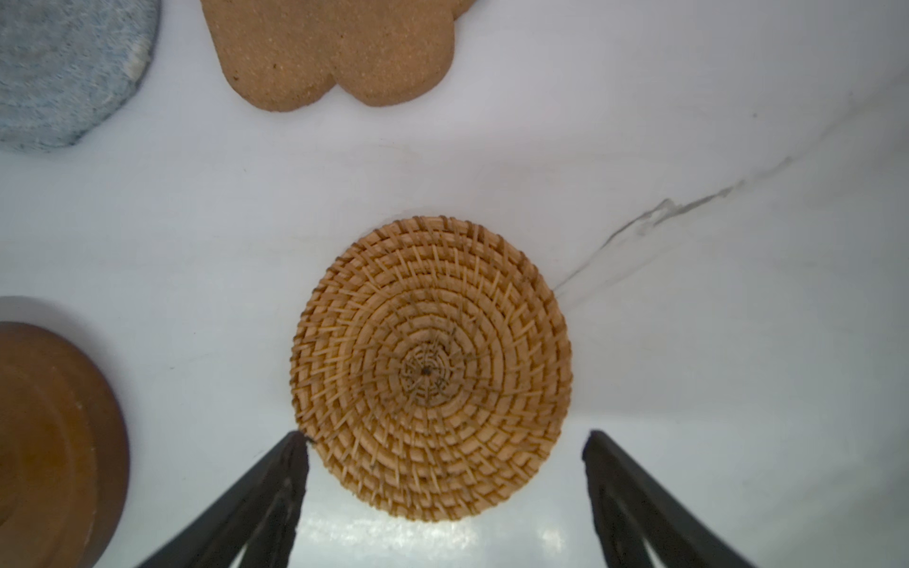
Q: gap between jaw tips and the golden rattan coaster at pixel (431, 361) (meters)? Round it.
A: Around 0.03 m to the golden rattan coaster at pixel (431, 361).
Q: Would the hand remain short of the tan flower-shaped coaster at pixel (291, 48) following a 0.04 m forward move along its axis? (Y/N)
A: Y
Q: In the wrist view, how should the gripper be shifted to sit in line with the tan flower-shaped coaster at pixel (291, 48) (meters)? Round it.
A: Move 0.06 m left and 0.11 m up to align with the tan flower-shaped coaster at pixel (291, 48).
